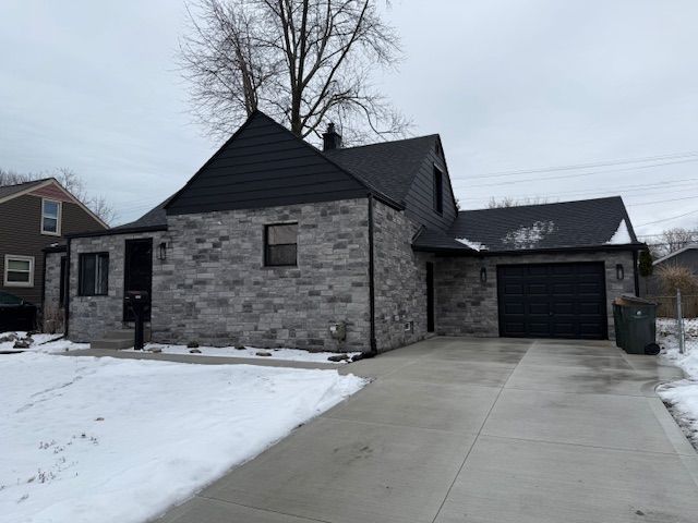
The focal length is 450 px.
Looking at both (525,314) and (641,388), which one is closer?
(641,388)

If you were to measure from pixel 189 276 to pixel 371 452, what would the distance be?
8601 mm

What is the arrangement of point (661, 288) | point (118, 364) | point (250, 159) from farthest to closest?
point (661, 288) > point (250, 159) > point (118, 364)

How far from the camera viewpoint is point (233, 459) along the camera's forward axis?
3.88 metres

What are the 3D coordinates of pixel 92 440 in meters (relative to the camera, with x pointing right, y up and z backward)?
(-2.56, -1.79, -4.46)

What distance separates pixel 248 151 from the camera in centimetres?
1098

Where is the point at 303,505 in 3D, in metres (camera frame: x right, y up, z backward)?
(-0.31, -1.68, -3.08)

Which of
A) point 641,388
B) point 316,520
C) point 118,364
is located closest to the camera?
point 316,520

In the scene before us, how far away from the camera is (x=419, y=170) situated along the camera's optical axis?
510 inches

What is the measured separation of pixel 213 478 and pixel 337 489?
1.01m

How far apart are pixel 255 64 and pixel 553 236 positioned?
1466 cm

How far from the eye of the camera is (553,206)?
49.0 ft

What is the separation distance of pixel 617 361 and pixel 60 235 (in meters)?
23.2

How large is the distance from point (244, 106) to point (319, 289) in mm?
14280

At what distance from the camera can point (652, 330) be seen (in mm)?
9484

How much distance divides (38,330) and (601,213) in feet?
61.7

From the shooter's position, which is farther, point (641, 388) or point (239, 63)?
point (239, 63)

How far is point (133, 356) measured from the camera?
9.44 metres

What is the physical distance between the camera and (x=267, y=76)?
65.9 ft

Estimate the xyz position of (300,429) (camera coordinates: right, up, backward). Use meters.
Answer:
(-0.51, -1.77, -4.70)

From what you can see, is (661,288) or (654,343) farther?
(661,288)

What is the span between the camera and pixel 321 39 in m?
19.7

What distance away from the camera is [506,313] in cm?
1318
